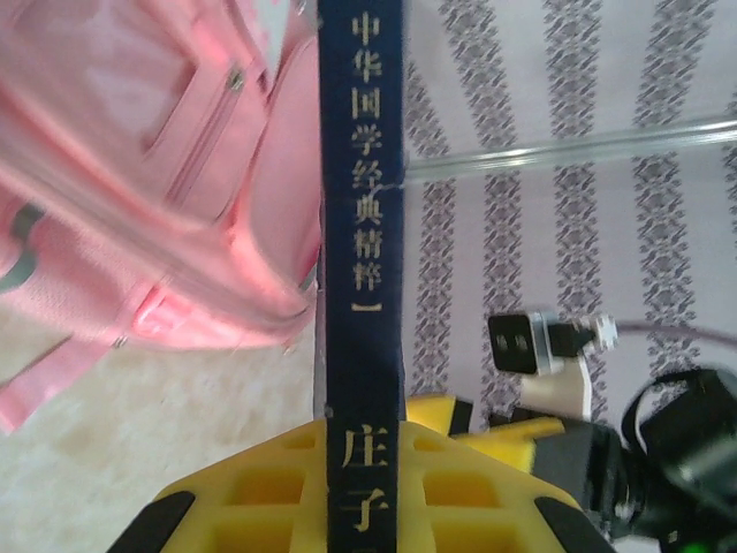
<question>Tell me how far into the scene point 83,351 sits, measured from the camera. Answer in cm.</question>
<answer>32.0 centimeters</answer>
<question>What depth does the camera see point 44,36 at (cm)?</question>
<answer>19.0 centimeters</answer>
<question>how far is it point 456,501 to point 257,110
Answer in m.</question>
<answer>0.293 meters</answer>
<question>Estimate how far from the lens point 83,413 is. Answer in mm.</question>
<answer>320 millimeters</answer>
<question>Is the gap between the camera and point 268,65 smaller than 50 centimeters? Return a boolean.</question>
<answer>true</answer>
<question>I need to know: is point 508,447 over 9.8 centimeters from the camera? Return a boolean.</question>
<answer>true</answer>
